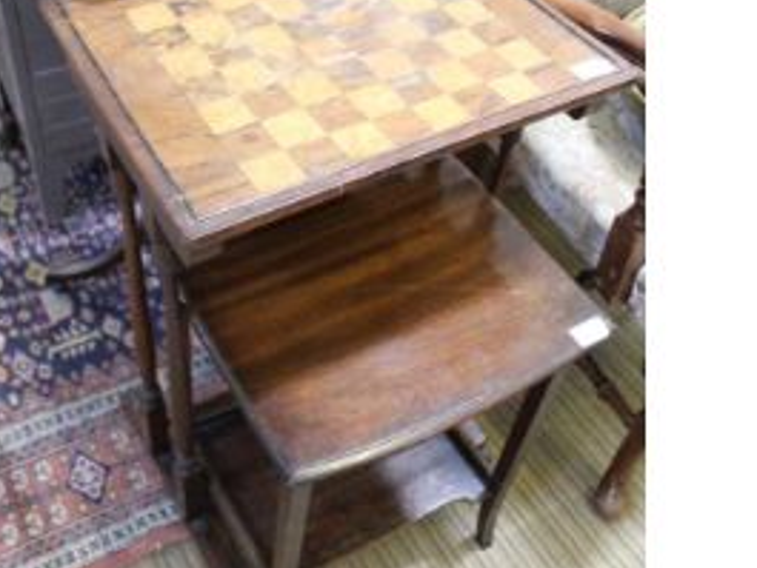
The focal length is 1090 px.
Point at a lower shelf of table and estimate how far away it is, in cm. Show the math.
Position in the image: (332, 498)
Opposite edges: (215, 498), (481, 492)
Size in pixels = √((481 − 215)² + (498 − 492)²) = 266 px
Real size ≈ 34.9 cm
Distance = focal length × real size ÷ size in pixels = 1090 × 34.9 ÷ 266 = 143.0 cm
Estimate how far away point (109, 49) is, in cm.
107.9
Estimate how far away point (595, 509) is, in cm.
154.7
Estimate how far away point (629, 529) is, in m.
1.532
